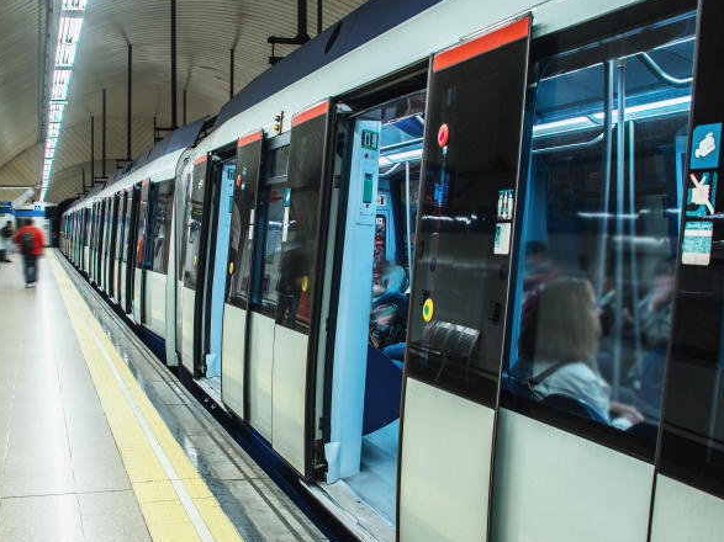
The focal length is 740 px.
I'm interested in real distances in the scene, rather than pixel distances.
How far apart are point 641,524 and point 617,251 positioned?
30.3 inches

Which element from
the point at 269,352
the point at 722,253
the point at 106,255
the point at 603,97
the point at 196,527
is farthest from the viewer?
the point at 106,255

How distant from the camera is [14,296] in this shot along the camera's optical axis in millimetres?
15466

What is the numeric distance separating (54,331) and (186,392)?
440 cm

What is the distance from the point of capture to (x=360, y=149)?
3874 millimetres

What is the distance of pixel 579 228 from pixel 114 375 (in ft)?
20.6

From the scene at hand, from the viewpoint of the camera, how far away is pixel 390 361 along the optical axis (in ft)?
16.0

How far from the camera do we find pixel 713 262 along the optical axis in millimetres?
1640

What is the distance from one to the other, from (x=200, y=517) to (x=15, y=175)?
44.5 metres

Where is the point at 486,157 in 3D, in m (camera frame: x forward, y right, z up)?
(2.47, 0.40, 0.37)

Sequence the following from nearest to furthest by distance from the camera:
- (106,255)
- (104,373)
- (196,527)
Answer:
(196,527)
(104,373)
(106,255)

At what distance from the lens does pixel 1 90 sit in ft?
64.0

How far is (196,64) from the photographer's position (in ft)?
76.8

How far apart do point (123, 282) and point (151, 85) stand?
55.2 ft

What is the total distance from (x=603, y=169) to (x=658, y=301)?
1.79ft

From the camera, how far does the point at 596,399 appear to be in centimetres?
210

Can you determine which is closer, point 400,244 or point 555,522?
point 555,522

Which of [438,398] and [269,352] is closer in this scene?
[438,398]

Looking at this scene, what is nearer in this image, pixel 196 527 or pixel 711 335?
pixel 711 335

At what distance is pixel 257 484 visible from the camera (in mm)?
4466

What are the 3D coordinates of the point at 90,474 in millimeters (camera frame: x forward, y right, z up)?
(4423, -1656, -1245)

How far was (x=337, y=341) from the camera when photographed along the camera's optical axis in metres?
3.86

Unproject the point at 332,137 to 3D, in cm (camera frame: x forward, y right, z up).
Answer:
(381, -16, 68)
